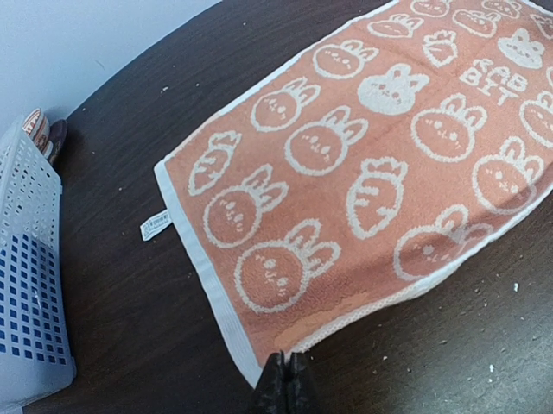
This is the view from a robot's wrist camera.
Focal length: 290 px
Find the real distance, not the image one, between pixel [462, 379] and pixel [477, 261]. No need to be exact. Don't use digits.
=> three inches
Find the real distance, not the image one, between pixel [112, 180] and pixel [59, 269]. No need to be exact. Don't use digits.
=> five inches
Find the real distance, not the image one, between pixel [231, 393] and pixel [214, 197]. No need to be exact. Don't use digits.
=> six inches
